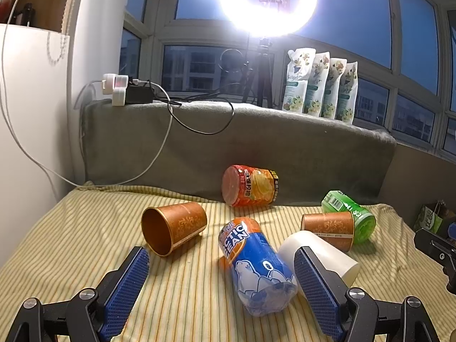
1. Confirm or deny: the blue-and-orange cup near 258,267 is wider than 9 cm. Write 1 for yes and 0 for no.
0
2. Need the closer of the green cup near 363,225 and the blue-and-orange cup near 258,267 to the camera.
the blue-and-orange cup
3. For this photo, is the striped cloth near 190,310 or the orange printed cup near 249,186 closer to the camera?
the striped cloth
